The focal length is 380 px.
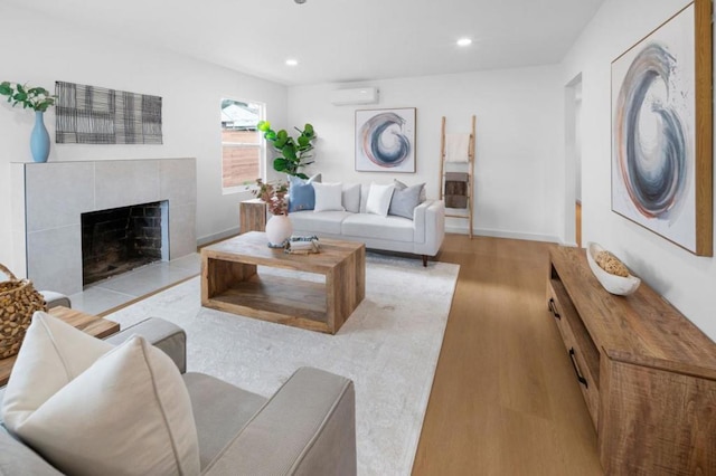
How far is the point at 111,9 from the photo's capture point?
316 cm

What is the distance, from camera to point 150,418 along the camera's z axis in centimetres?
68

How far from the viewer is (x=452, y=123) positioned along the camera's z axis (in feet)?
18.8

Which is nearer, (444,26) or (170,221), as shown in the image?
(444,26)

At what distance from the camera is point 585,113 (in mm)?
3637

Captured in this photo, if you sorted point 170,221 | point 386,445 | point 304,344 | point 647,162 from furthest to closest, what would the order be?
point 170,221 > point 304,344 > point 647,162 > point 386,445

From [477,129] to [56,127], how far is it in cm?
499

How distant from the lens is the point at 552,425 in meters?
1.76

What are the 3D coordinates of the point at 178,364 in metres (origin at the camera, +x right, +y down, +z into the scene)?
(-0.67, 0.47, 1.42)

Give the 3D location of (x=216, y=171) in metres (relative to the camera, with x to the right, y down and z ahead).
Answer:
(-1.99, -0.93, 5.39)

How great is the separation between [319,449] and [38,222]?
3441 millimetres

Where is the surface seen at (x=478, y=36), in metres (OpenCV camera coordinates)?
(1.22, -2.05, 3.90)

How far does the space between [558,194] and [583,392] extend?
3925 mm

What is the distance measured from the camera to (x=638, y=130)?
7.08 feet

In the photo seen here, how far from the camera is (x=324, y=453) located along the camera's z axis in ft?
2.93

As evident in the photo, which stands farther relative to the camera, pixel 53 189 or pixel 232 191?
pixel 232 191

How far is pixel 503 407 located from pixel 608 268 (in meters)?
0.95

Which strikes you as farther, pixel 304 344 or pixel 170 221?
pixel 170 221

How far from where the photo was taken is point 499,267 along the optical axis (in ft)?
13.9

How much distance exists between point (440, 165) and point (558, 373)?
160 inches

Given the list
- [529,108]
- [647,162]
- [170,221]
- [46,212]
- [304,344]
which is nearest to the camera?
[647,162]

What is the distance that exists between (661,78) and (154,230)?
182 inches

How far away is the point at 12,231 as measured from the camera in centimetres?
315
